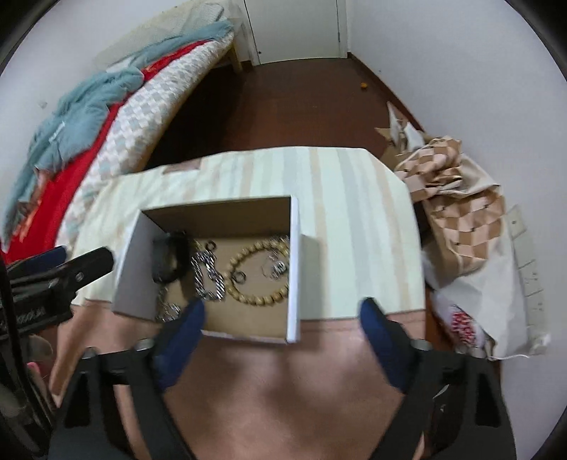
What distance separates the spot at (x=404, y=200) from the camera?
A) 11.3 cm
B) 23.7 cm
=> B) 23.7 cm
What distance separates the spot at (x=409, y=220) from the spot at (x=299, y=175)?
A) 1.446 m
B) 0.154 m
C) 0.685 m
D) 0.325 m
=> B) 0.154 m
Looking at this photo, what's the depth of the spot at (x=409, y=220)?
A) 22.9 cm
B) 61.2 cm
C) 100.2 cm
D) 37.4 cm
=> A) 22.9 cm
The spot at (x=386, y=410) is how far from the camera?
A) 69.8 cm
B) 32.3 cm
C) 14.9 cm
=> C) 14.9 cm
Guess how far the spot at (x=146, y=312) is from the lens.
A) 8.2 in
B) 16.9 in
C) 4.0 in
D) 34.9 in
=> A) 8.2 in
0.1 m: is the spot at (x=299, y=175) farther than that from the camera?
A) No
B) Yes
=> B) Yes
